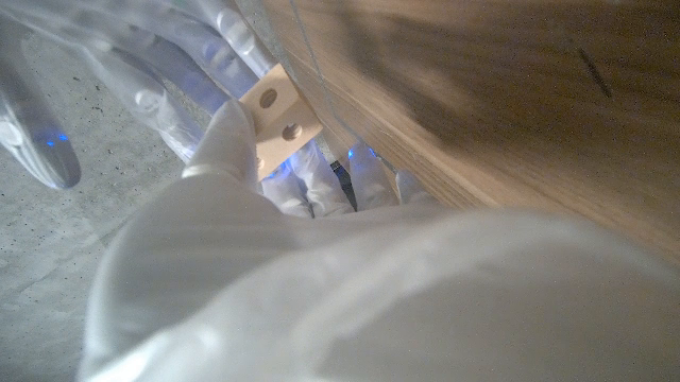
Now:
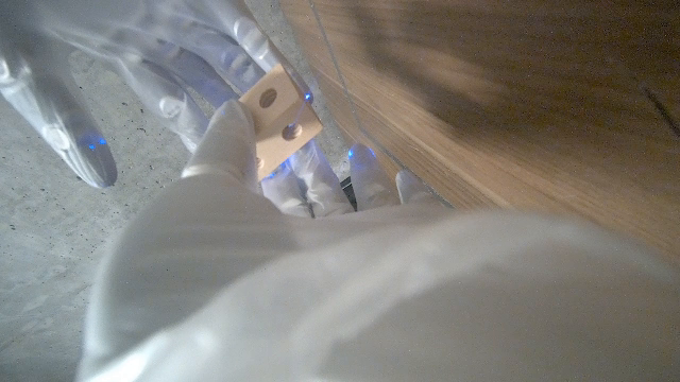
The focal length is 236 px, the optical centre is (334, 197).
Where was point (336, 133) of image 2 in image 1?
hidden
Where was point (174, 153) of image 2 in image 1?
[136, 136]
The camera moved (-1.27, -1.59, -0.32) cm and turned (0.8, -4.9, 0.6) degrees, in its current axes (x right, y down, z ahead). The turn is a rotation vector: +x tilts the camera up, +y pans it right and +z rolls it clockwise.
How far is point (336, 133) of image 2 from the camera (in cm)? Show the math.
Match in image 1: hidden, so can't triangulate
Depth by eye ≈ 73.9 cm
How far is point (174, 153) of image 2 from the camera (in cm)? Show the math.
Match in image 1: (136, 136)
Lens distortion: small
Corrected for the turn = (136, 136) rotated by (-0.8, 4.9, -0.6) degrees = (168, 145)
Shift in y = 145 − 153 = -8 px, too small to triangulate
Depth by eye ≈ 58.8 cm
